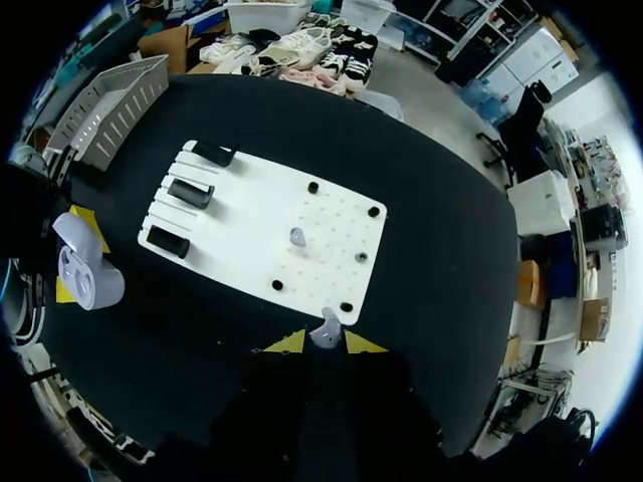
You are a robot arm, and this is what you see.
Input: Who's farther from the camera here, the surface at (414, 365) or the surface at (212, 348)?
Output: the surface at (414, 365)
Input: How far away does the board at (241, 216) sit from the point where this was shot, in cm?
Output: approx. 23 centimetres
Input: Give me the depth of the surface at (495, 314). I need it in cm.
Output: approx. 30 centimetres
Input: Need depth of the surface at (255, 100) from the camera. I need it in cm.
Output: approx. 26 centimetres
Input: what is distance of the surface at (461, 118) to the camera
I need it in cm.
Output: approx. 157 centimetres
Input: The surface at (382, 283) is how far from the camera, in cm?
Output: approx. 26 centimetres
